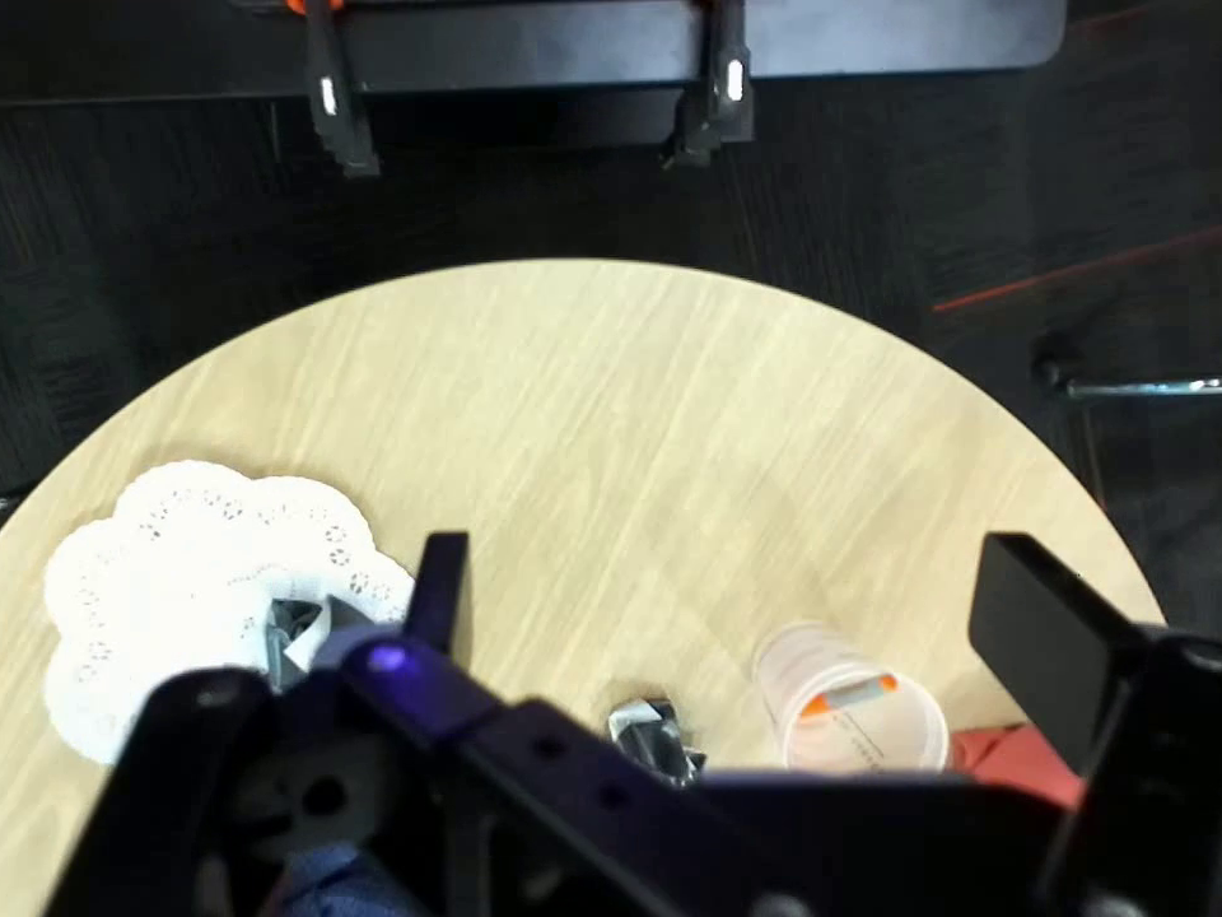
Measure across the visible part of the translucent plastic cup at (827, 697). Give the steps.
Physical span ≈ 9.2 cm
Endpoints: (764, 697), (933, 697)
Apparent span = 933 - 764 = 169 px
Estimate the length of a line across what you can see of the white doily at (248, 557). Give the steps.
Physical span ≈ 21.0 cm
Endpoints: (54, 653), (354, 506)
Apparent span = √((354 - 54)² + (653 - 506)²) = 334 px
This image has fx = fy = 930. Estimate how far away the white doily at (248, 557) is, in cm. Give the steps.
Depth = focal length · physical span / apparent span = 930 · 21.0 / 334 = 58.5 cm
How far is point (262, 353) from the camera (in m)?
0.567
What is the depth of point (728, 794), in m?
0.095
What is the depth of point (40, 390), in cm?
131.1
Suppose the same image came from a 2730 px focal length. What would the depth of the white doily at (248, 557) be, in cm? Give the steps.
Depth = focal length · physical span / apparent span = 2730 · 21.0 / 334 = 171.6 cm
